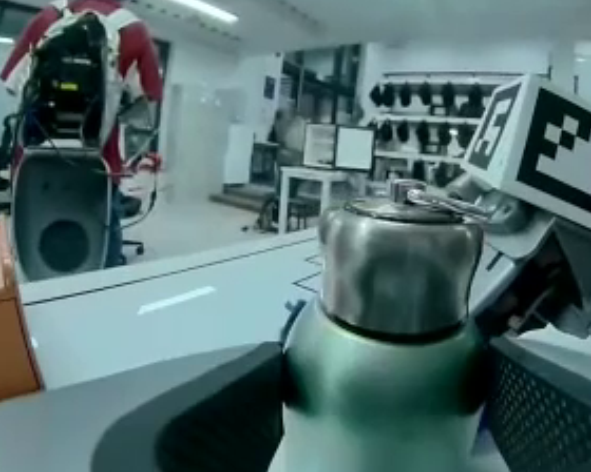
3D dist the spot at (364, 449) to the spot at (281, 306) - 26.1 centimeters
point-to-point distance the spot at (193, 144)–the spot at (330, 182) - 307.7 centimeters
measured depth of the spot at (197, 222) - 410.5 centimeters
